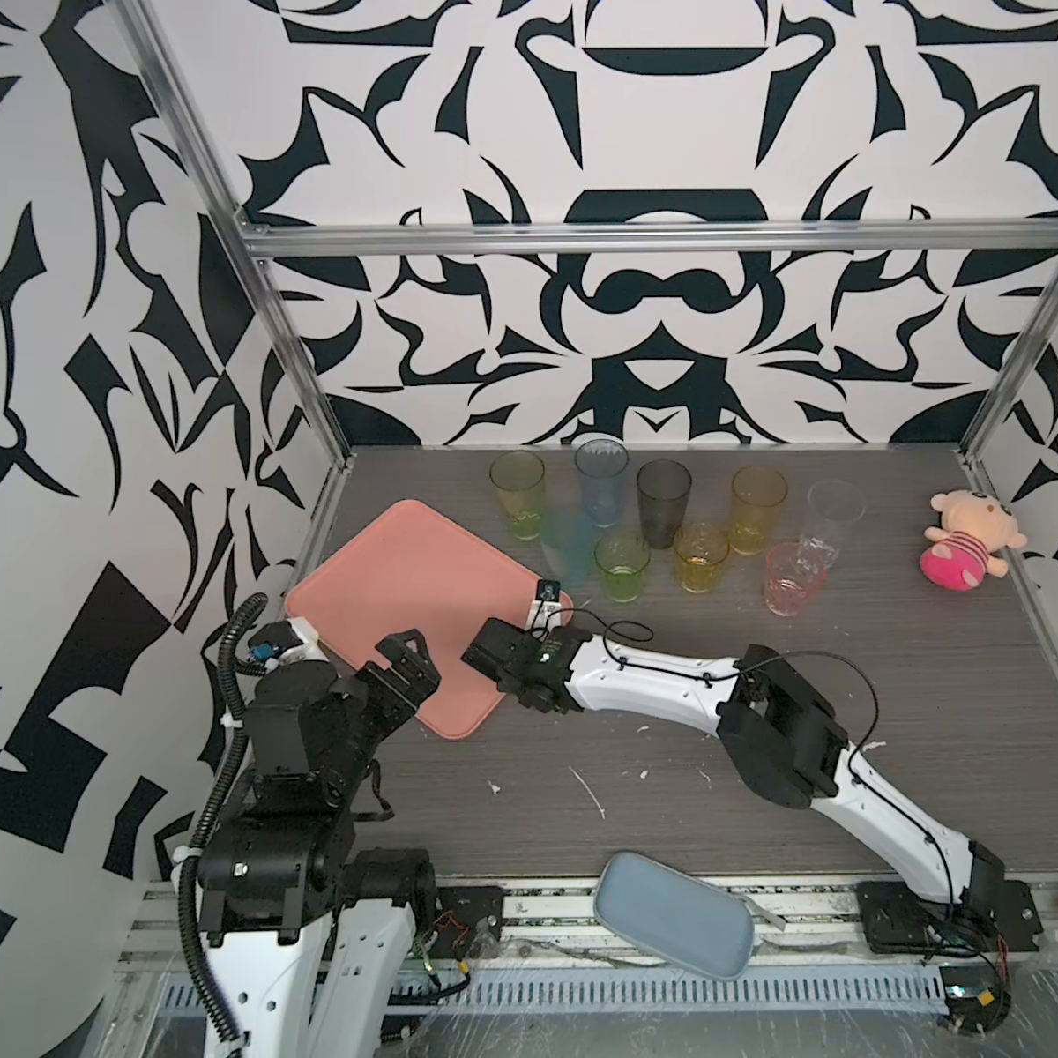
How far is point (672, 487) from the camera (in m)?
1.020
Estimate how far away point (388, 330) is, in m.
1.096
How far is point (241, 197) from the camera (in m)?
0.924
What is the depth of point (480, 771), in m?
0.873
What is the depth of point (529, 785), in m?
0.862
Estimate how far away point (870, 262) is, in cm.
100.7
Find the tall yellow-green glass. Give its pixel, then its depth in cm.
(517, 475), 101.5 cm
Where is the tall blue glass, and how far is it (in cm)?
(601, 463), 106.6 cm
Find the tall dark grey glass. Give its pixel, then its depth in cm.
(664, 486), 102.2 cm
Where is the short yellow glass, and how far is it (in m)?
(698, 547), 1.049 m
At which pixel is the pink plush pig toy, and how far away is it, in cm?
(973, 533), 104.0 cm
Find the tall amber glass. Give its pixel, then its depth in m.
(758, 489), 1.005 m
